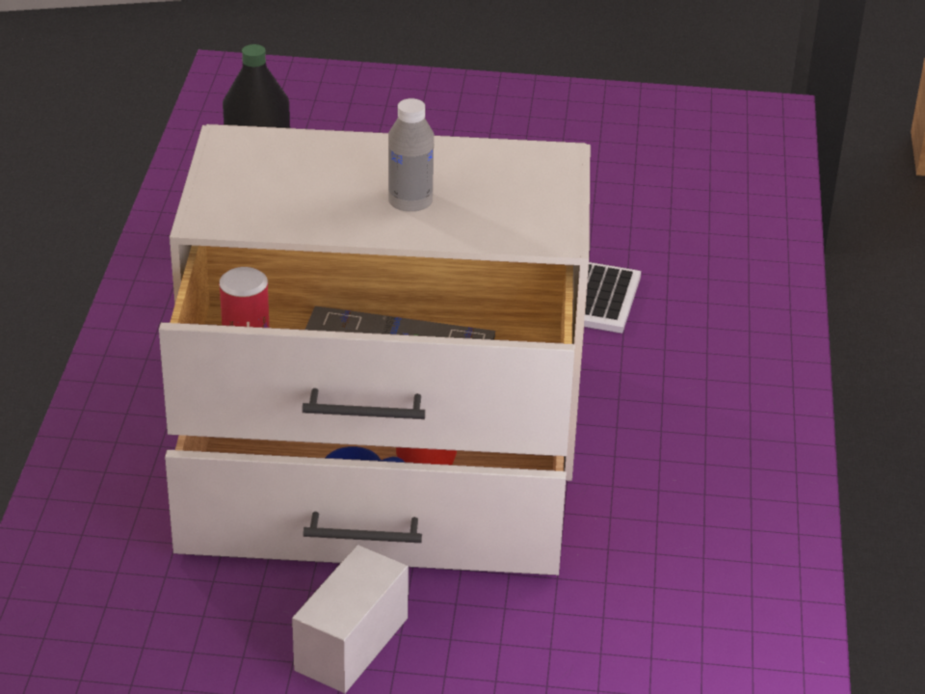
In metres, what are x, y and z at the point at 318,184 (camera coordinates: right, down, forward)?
(-0.167, -0.188, 2.362)

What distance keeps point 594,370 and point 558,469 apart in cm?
37.2

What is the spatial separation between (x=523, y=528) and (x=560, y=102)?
41.55 inches

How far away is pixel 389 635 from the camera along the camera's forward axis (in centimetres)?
223.9

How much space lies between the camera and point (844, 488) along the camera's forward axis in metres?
3.39

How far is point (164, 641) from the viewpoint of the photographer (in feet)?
7.33

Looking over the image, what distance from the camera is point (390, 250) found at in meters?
2.27

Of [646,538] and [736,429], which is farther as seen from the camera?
[736,429]

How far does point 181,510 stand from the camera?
2285 mm

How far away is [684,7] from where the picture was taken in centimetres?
469.0

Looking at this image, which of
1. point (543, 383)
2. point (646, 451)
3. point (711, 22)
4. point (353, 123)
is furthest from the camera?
point (711, 22)

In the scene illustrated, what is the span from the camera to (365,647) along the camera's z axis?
2.19 m

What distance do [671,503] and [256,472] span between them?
0.51m

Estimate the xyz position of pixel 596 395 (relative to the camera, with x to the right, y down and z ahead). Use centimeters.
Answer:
(17.1, 6.2, 258.8)

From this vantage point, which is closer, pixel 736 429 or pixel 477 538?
pixel 477 538

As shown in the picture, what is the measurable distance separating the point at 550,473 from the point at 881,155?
86.15 inches

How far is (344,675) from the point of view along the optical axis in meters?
2.16

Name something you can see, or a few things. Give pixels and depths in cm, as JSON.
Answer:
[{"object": "bottle", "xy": [410, 158], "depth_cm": 227.8}]
